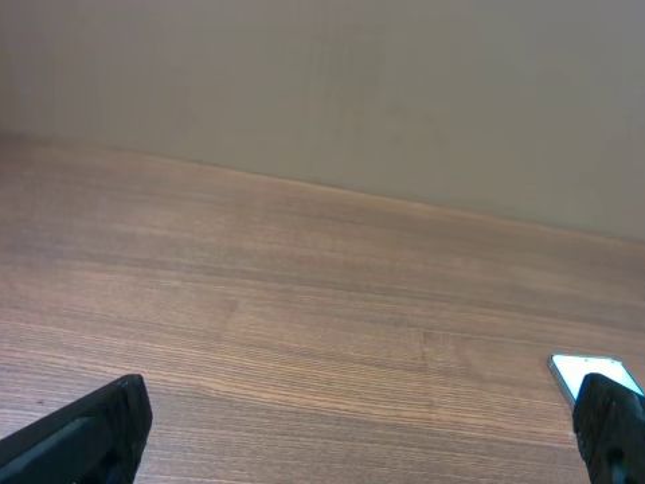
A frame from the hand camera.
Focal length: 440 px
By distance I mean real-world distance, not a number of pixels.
* **the spot at pixel x=104, y=94–the spot at pixel x=614, y=73 distance:** 0.661 m.
* **depth of the spot at pixel x=104, y=94:** 0.600 m.
* **farther of the spot at pixel x=516, y=270 and the spot at pixel x=395, y=336:** The spot at pixel x=516, y=270.
* **estimated 3D distance, the spot at pixel x=516, y=270 to the spot at pixel x=265, y=414:** 0.344 m.
